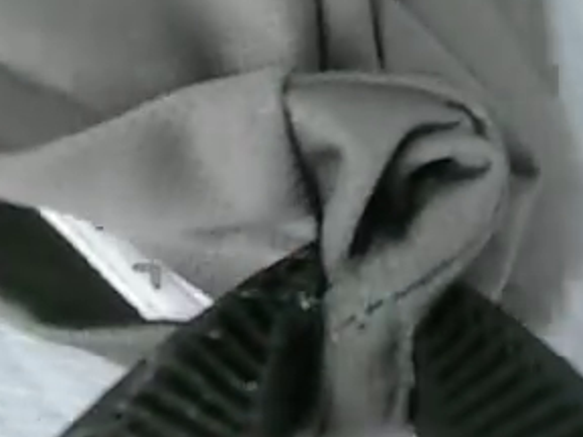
nearest to cam (the spot at (x=47, y=375)|the spot at (x=86, y=37)): spot at (x=86, y=37)
nearest to cam (the spot at (x=569, y=219)|the spot at (x=316, y=268)): spot at (x=316, y=268)
nearest to cam (the spot at (x=294, y=5)|the spot at (x=486, y=391)): spot at (x=486, y=391)
line length the spot at (x=486, y=391) to the spot at (x=294, y=5) (cm): 6.5
camera-to-spot at (x=79, y=379) distance (cm): 22.7
direct distance the spot at (x=316, y=268)–the spot at (x=47, y=375) (cm): 11.9
